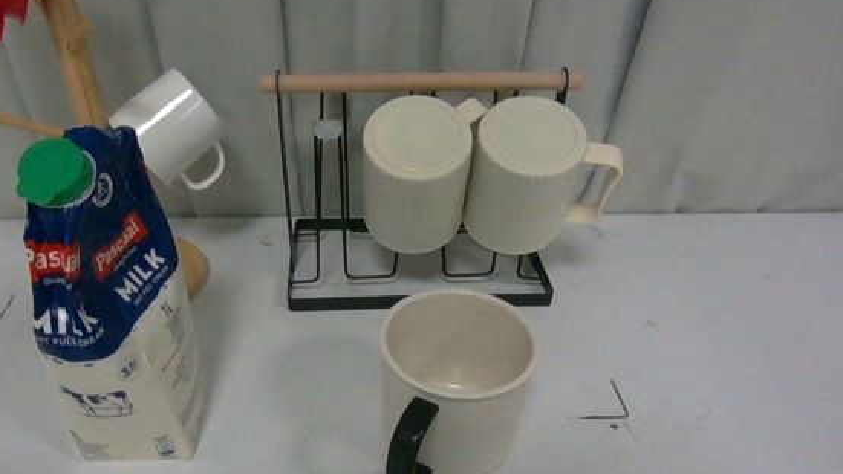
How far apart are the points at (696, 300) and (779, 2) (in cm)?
25.8
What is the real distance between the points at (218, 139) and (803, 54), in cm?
50.5
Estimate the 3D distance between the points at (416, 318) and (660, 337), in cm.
26.3
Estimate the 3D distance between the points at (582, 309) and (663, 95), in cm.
23.7
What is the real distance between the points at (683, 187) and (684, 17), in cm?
18.3
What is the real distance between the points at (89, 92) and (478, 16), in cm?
29.9
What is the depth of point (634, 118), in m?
0.54
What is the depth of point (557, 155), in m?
0.42
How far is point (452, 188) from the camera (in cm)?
41.8
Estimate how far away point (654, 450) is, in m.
0.40
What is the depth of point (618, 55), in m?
0.52
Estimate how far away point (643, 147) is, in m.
0.55
